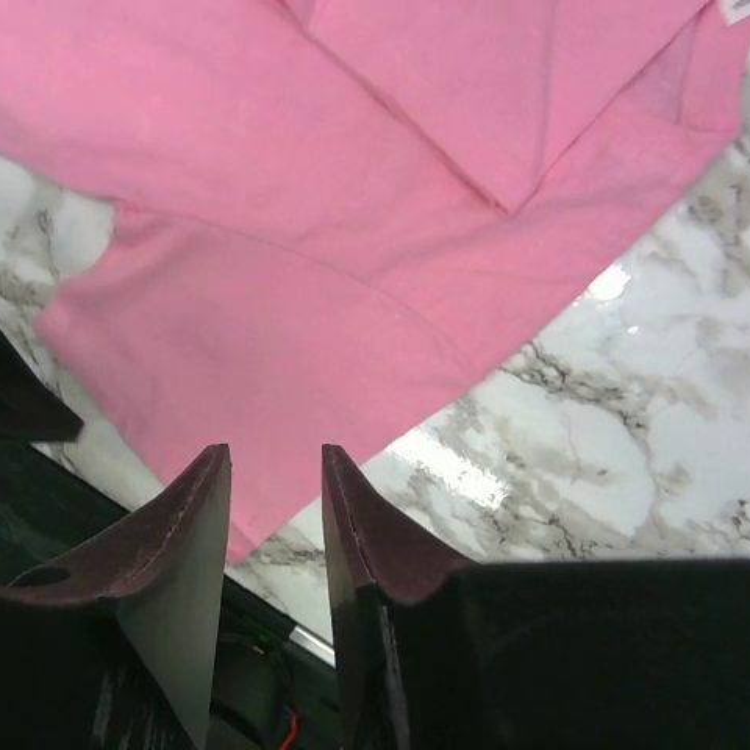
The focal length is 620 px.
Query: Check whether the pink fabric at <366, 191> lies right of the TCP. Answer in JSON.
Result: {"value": true}
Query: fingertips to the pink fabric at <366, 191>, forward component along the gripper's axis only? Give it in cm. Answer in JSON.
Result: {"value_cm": 18.8}
